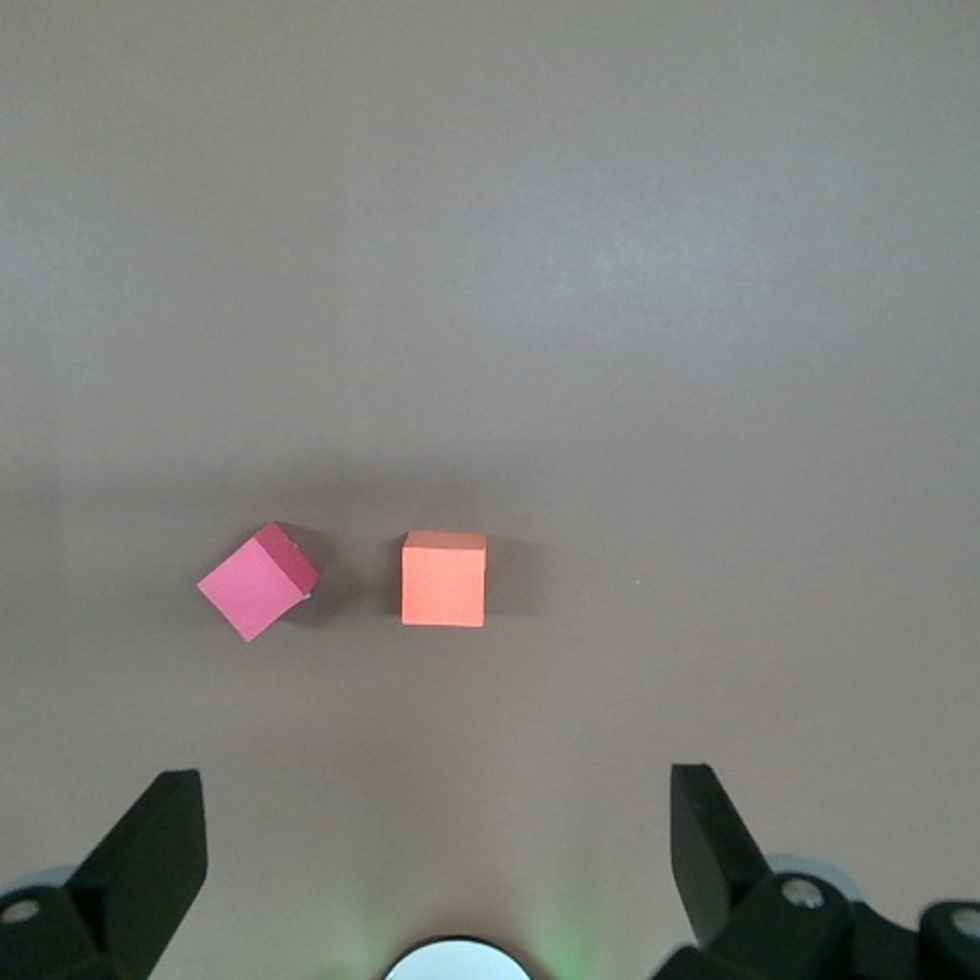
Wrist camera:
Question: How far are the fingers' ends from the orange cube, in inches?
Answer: Distance is 16.7 inches.

